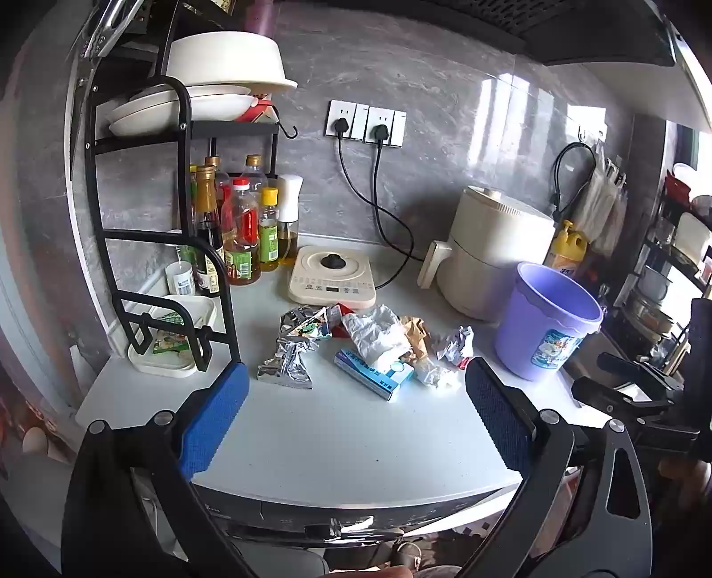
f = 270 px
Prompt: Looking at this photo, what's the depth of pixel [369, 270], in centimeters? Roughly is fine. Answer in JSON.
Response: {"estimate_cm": 63}

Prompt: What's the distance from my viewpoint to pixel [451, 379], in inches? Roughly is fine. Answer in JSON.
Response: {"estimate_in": 15}

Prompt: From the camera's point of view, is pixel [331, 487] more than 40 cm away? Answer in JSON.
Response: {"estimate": false}

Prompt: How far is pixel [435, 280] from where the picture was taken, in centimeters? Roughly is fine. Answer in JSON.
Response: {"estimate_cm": 69}

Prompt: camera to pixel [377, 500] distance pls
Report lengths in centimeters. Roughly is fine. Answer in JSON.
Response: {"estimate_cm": 23}

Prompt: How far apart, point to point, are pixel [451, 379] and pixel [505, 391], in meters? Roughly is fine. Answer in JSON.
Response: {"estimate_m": 0.34}

